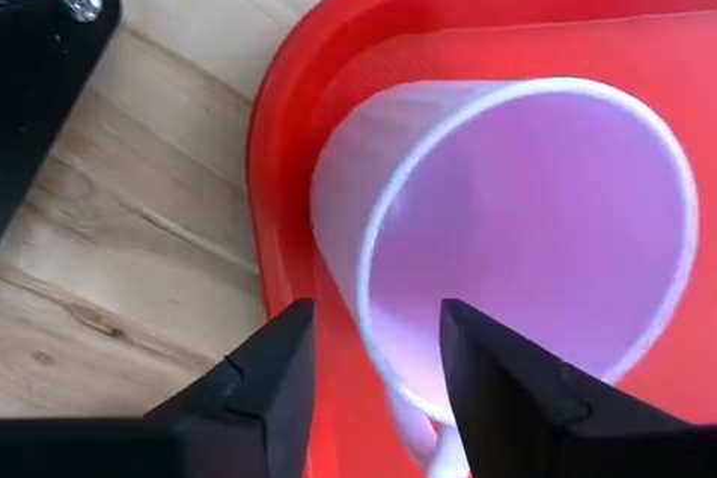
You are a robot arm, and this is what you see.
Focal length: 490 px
Input: What is the up/down distance the TCP must travel in the tool frame to align with the tray near (692, 33)? Round it. Answer in a sentence.
Output: Move 7 cm up.
Input: how far sideways is the tray near (692, 33) from the tool tip
Round it. Tell me briefly.
Output: Something like 14 cm right.
Input: How far from the tips of my gripper is the cup near (505, 192)? Round it. Answer in a sentence.
Output: Distance is 9 cm.
Input: How far in the gripper's pointing direction does the tray near (692, 33) lie beyond the fingertips? Round it. Tell me briefly.
Output: Approx. 13 cm.
